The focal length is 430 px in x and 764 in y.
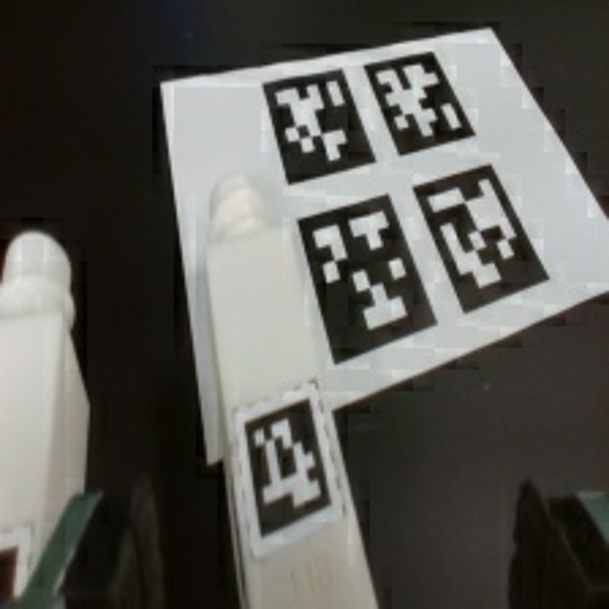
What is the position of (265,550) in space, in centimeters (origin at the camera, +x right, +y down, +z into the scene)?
(-1.1, 3.5, 10.7)

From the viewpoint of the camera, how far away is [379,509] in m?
0.148

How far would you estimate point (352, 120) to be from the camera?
231 millimetres

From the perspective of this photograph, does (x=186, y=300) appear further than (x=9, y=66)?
No

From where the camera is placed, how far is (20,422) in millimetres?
114

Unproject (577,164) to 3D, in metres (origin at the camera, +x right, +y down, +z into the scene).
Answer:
(0.149, -0.042, 0.239)

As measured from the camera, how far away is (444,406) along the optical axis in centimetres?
16.7

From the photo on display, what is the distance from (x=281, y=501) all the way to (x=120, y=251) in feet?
0.346

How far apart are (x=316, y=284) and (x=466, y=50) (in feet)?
0.511

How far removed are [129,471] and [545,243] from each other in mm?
193

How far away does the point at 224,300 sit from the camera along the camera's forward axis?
0.137 meters

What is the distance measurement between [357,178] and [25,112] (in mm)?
161

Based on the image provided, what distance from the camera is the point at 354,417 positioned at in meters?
0.160

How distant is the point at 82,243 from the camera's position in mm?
179

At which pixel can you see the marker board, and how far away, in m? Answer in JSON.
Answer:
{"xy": [232, 137], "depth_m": 0.215}

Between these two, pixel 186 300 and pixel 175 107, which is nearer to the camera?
pixel 186 300

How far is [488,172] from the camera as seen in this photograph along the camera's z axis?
226 millimetres

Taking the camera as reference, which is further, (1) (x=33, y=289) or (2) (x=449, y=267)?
(2) (x=449, y=267)
